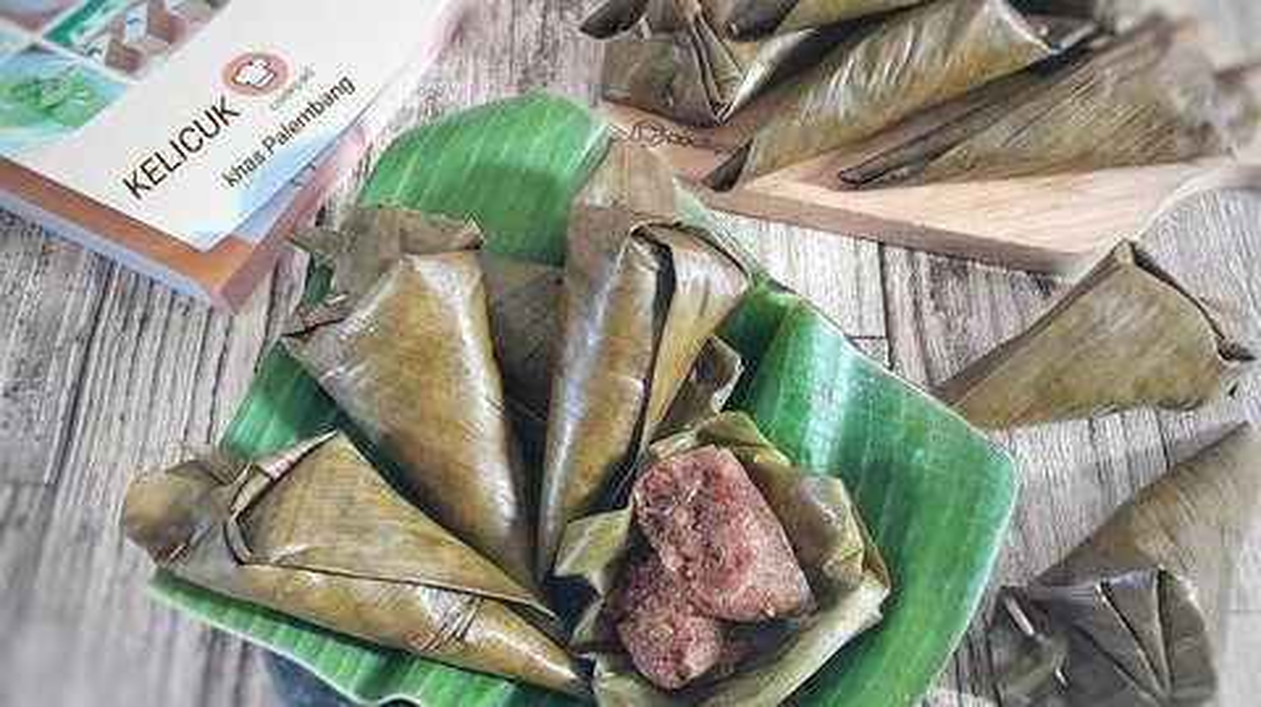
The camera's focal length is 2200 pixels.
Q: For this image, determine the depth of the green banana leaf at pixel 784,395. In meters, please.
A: Roughly 0.655 meters.
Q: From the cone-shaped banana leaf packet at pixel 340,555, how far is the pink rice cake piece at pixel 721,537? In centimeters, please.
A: About 10.5 centimeters.
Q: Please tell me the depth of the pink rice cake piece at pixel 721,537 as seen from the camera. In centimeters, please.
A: Roughly 60.9 centimeters.
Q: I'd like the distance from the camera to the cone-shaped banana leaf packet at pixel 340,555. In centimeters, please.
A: 60.0 centimeters from the camera.
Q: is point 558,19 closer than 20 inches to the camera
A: no
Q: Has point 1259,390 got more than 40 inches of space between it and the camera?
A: no
